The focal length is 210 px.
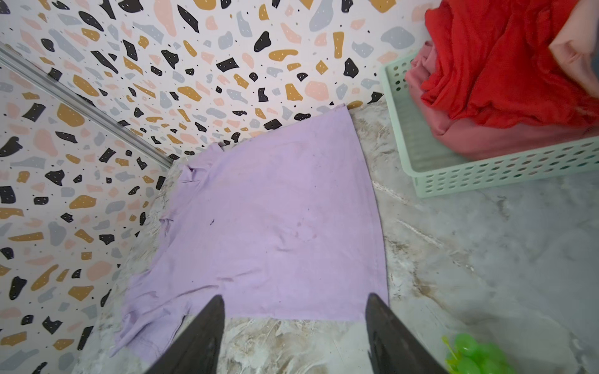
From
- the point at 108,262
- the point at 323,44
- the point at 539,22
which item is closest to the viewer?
the point at 539,22

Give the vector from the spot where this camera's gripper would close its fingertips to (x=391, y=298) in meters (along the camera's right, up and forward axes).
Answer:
(0.138, -0.100, 0.203)

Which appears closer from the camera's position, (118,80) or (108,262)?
(118,80)

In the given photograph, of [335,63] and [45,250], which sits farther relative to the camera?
[45,250]

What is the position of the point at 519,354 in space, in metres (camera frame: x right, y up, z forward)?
(0.238, -0.168, 0.223)

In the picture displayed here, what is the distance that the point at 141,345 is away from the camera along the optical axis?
476mm

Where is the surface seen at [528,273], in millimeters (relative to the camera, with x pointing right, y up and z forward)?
(275, -97, 247)

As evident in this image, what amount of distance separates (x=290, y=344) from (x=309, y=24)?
21.04 inches

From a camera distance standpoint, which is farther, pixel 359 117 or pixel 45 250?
pixel 45 250

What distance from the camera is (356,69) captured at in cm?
46.2

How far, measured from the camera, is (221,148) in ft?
2.358

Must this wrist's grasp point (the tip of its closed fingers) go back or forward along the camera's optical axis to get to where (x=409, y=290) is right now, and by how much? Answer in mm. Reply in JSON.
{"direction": "forward", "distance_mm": 198}

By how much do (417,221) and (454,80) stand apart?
19.6cm

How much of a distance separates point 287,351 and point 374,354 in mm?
307

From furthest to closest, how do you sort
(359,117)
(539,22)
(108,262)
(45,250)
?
(108,262), (45,250), (359,117), (539,22)

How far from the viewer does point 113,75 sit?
0.570m

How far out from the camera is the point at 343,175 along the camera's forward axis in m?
0.433

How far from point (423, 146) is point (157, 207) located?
81.8cm

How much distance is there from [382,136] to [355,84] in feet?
0.472

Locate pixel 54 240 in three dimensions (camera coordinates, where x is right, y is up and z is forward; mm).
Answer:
(-686, -148, 597)

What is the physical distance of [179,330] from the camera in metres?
0.445

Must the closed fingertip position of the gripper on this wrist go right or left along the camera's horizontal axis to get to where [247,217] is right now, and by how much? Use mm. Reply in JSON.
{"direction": "left", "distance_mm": 113}

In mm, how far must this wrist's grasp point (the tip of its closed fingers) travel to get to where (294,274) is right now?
306

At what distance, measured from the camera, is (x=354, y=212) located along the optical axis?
1.261ft

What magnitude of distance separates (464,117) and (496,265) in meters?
0.210

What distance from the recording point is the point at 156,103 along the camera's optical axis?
635 mm

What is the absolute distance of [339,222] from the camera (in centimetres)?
38.9
